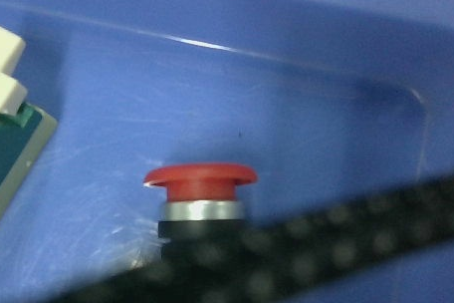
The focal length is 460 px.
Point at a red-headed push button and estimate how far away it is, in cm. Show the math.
Location: (206, 180)
Opposite edges: (144, 184), (256, 179)
Size in pixels = √((256 − 144)² + (184 − 179)²) = 112 px
Actual size ≈ 3.7 cm
Distance from the camera = focal length × actual size / size in pixels = 460 × 3.7 / 112 = 15.2 cm
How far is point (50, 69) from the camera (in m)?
0.186
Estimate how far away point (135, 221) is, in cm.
17.6
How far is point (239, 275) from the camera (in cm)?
14.7
